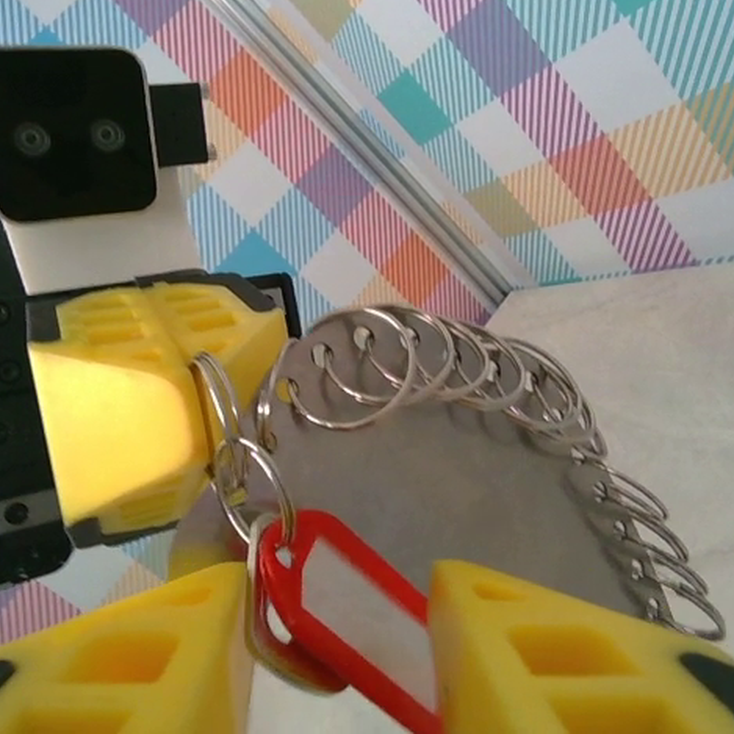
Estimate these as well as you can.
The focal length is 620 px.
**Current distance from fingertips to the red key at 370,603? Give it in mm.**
7 millimeters

